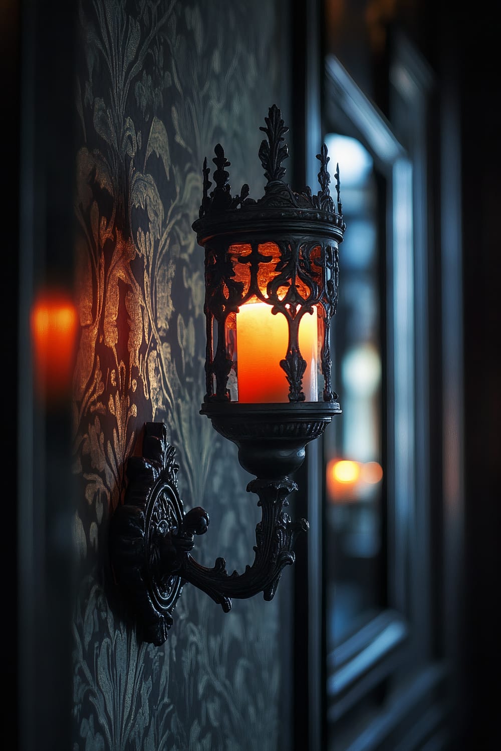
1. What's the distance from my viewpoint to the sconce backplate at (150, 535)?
Looks like 89.1 centimetres.
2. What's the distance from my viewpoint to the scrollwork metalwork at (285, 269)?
Looks like 82.8 centimetres.
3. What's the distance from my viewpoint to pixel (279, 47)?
Looks like 124.2 centimetres.
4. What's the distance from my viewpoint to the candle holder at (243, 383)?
Looks like 84.1 centimetres.
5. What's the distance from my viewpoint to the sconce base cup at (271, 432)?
Looks like 83.0 centimetres.
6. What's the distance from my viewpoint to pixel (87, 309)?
Looks like 84.0 centimetres.
